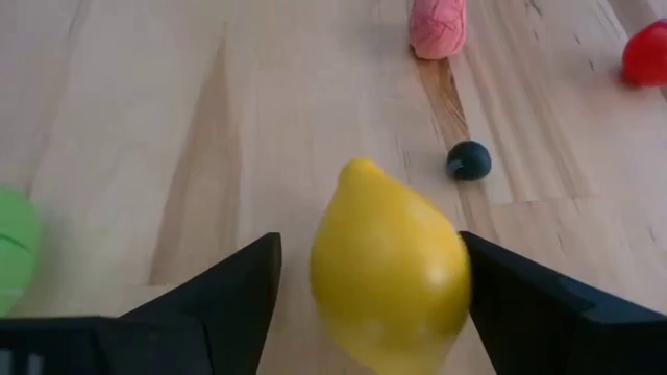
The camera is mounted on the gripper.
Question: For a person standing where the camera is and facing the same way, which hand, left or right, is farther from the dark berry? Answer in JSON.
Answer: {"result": "left"}

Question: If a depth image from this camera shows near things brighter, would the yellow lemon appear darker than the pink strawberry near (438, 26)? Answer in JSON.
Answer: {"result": "no"}

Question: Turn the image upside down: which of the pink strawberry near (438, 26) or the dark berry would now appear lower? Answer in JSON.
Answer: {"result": "the pink strawberry"}

